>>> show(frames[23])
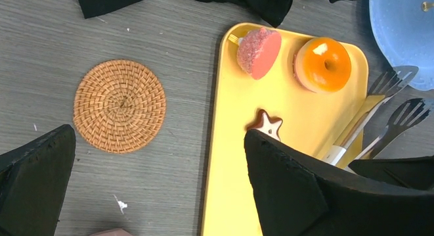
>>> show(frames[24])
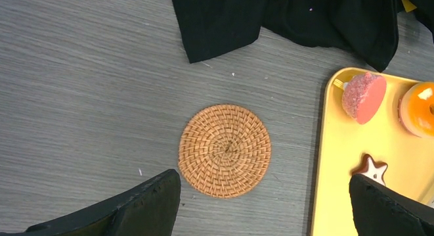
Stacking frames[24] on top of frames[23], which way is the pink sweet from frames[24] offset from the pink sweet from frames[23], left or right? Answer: Right
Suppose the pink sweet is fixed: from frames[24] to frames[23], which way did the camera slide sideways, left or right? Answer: Right
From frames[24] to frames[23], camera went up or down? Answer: Down
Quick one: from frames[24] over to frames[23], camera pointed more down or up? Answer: Down
